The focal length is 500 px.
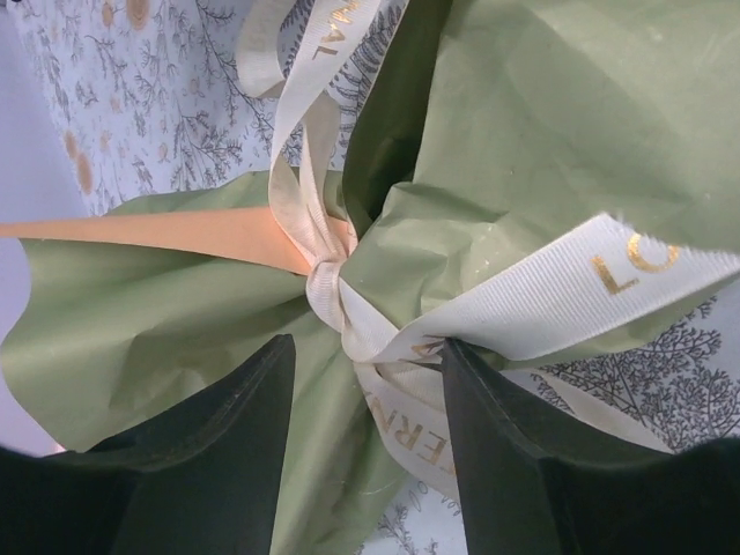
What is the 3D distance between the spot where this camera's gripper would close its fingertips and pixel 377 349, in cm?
0.4

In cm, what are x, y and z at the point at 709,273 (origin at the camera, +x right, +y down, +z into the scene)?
(6.5, -0.1, 9.4)

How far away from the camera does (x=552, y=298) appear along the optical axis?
0.109m

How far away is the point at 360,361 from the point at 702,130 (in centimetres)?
11.0

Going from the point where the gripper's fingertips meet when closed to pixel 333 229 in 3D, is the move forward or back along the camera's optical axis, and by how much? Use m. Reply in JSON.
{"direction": "forward", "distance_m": 0.023}

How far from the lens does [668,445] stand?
163 millimetres

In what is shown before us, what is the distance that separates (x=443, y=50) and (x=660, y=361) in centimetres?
12.0

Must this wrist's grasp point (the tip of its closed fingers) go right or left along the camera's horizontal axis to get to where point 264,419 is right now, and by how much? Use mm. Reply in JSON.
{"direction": "left", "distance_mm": 22}

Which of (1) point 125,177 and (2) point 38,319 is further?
(1) point 125,177

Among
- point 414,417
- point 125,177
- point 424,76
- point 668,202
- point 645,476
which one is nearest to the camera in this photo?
point 645,476

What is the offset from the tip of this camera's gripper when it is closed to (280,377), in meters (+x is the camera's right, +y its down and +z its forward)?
(-0.022, 0.004, -0.029)

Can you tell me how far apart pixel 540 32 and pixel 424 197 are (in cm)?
4.8

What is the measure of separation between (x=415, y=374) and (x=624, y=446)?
8.7 cm

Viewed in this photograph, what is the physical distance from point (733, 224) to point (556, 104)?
0.041 meters

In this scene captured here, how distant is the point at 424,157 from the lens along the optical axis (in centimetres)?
13.2

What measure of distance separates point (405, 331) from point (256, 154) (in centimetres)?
19.6

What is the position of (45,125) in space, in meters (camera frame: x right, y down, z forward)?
(-0.353, -0.166, 0.545)

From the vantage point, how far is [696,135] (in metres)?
0.088

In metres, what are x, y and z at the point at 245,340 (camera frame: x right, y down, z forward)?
(-0.049, 0.025, 0.195)

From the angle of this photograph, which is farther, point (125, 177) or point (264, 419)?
point (125, 177)

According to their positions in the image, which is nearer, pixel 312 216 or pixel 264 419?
pixel 264 419

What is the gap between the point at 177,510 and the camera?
0.059 m

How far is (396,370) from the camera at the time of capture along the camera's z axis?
15.7 cm

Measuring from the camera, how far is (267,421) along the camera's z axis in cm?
10.4

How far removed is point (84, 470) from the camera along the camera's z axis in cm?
4.2

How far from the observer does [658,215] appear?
9.5cm

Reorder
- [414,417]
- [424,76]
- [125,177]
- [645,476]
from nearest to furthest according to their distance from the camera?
[645,476]
[424,76]
[414,417]
[125,177]
